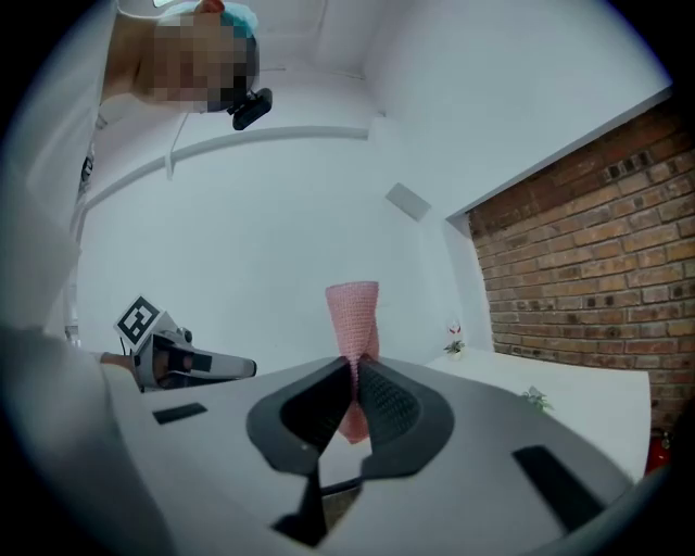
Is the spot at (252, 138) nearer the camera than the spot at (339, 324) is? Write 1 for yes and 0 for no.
0

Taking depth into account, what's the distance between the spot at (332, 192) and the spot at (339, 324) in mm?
825 mm.

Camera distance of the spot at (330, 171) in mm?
803 mm.

